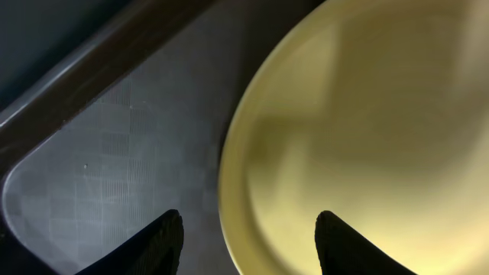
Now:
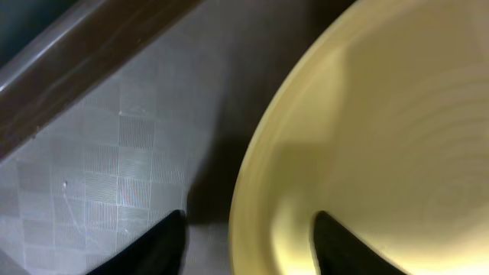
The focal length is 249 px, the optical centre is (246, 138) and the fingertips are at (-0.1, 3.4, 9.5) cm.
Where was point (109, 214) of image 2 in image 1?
[121, 190]
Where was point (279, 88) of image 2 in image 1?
[255, 73]
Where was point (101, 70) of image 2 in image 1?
[116, 75]
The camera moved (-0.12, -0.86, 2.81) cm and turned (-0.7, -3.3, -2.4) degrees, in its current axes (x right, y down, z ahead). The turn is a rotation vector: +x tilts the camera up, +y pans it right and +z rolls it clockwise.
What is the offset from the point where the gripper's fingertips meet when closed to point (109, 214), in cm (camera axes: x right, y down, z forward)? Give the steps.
Match in image 1: (121, 190)
Lens distortion: small
With the camera's turn undone = (121, 190) rotated by (0.7, 3.3, 2.4) degrees = (137, 181)
Disparity in y = 181 - 214 = -33 px
Pixels from centre = 181 - 138 = 43 px
Depth = (focal length * move down - pixels from centre * move ahead) / disparity = (249 * (-0.86) - 43 * 2.81) / (-33) = (-214.14 - 120.83) / (-33) = -334.97 / (-33) = 10.2 cm
Right of the camera = (x - centre x) * depth / focal length = (109 - 246) * 10.2 / 249 = -5.6 cm
Down from the camera = (y - centre y) * depth / focal length = (214 - 138) * 10.2 / 249 = 3.1 cm
Offset = (right, down, depth) - fingertips = (-5.6, 3.1, 10.2) - (-0.1, 3.4, 9.5) = (-5.5, -0.3, 0.7) cm
Between the fingers? no
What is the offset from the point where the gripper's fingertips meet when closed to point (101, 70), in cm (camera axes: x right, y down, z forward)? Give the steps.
Match in image 1: (116, 75)
Lens distortion: small
With the camera's turn undone = (116, 75) rotated by (0.7, 3.3, 2.4) degrees = (136, 69)
Disparity in x = 136 - 101 = 35 px
Pixels from centre = 136 - 246 = -110 px
Depth = (focal length * move right - pixels from centre * move ahead) / disparity = (249 * (-0.12) - (-110) * 2.81) / 35 = (-29.88 - (-309.1)) / 35 = 279.22 / 35 = 8.0 cm
Right of the camera = (x - centre x) * depth / focal length = (101 - 246) * 8.0 / 249 = -4.7 cm
Down from the camera = (y - centre y) * depth / focal length = (70 - 138) * 8.0 / 249 = -2.2 cm
Offset = (right, down, depth) - fingertips = (-4.7, -2.2, 8.0) - (-0.1, 3.4, 9.5) = (-4.6, -5.6, -1.5) cm
Between the fingers? no
